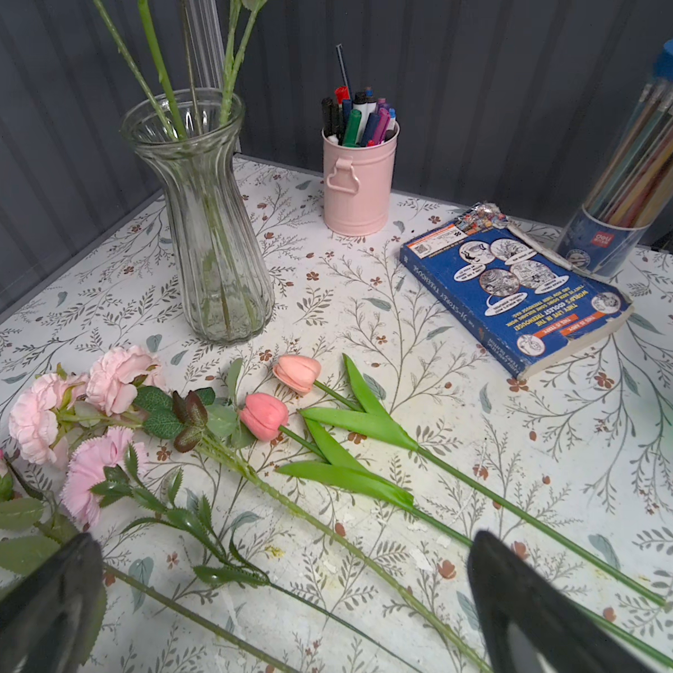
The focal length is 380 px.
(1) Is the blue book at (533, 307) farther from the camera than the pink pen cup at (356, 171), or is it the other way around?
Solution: The pink pen cup, it's more distant.
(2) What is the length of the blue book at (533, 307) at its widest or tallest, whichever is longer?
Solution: 7.8 inches.
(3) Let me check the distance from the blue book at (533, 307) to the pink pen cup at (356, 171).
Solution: It's about 9.3 inches.
